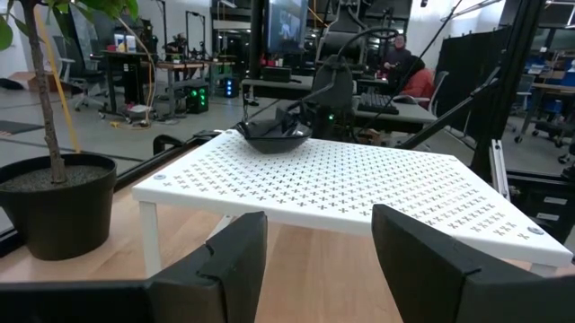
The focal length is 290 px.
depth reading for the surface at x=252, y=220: 0.092m
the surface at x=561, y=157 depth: 2.902m
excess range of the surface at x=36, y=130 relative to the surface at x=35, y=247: 2.499m
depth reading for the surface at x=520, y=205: 0.722m
